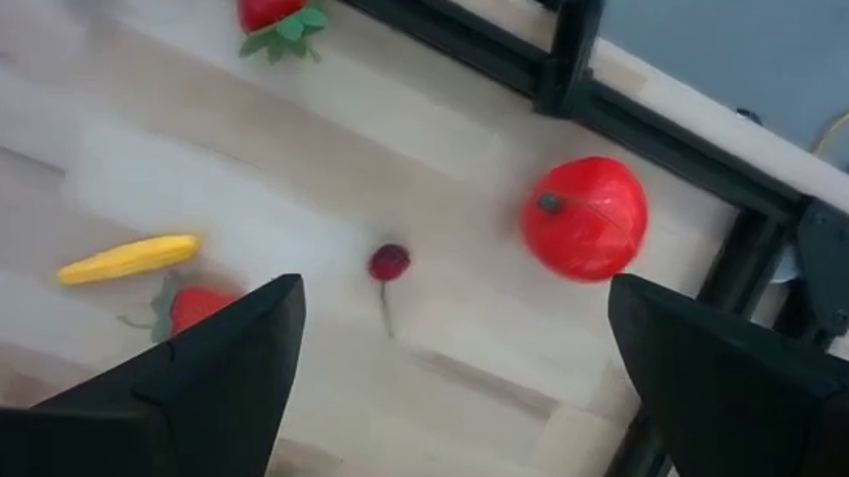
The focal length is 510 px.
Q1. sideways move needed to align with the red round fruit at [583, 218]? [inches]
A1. 2.3 inches right

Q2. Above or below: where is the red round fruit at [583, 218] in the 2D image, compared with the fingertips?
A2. above

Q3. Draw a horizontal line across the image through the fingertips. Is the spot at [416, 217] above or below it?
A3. above

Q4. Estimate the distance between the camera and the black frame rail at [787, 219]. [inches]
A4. roughly 10.4 inches

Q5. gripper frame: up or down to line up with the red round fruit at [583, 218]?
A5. down

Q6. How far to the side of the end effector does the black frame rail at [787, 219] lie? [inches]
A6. 7.1 inches right

